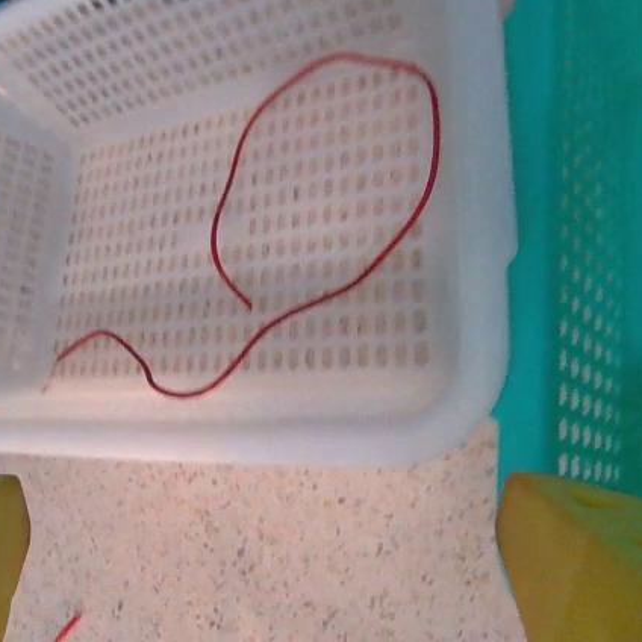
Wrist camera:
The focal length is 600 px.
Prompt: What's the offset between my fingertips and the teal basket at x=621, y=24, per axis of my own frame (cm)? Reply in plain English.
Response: The fingertips need to go 14.9 cm to the right, 6.1 cm up and 19.5 cm forward.

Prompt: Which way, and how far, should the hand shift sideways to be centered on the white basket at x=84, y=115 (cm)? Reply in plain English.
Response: I'd say 12.5 cm to the left.

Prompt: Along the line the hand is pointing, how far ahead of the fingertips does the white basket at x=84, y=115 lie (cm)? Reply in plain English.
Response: About 37.0 cm, forward only.

